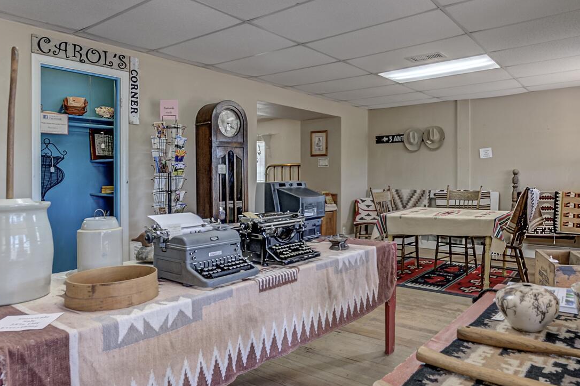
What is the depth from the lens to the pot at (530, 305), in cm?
112.0
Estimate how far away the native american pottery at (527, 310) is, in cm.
112.0
